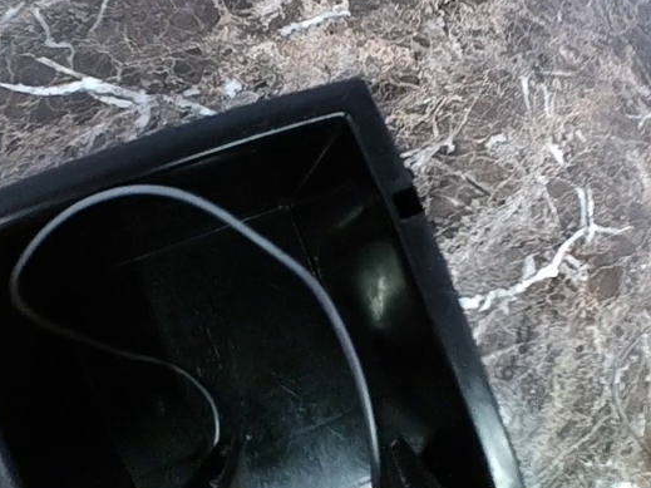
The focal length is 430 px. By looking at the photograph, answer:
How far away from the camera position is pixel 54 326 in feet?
0.41

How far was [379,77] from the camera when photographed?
200mm

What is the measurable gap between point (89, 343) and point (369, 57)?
182 mm

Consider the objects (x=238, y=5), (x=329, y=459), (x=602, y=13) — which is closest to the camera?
(x=329, y=459)

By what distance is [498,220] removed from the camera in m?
0.20

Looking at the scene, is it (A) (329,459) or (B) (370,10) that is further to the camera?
(B) (370,10)

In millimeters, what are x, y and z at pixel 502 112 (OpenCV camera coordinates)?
(99, -72, 218)

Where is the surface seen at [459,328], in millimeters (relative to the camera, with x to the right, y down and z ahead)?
(32, 20, 98)

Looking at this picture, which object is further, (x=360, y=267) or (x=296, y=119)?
(x=360, y=267)

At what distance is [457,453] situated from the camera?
0.348 ft

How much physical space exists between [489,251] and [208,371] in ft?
0.45

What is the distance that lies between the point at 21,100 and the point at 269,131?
141mm

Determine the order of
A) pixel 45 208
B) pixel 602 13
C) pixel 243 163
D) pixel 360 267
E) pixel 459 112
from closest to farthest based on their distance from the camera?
pixel 45 208, pixel 243 163, pixel 360 267, pixel 459 112, pixel 602 13

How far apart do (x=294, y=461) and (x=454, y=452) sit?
0.240 feet

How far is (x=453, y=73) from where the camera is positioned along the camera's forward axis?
0.21 m

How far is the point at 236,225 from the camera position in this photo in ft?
0.52

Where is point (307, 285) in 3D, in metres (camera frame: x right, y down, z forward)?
(-0.007, 0.016, 0.167)

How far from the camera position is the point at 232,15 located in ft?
0.61

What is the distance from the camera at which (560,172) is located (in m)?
0.22

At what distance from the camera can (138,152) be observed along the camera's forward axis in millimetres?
87

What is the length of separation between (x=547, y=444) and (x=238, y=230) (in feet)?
0.61

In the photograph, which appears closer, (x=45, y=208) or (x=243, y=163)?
(x=45, y=208)

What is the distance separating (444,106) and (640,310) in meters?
0.18
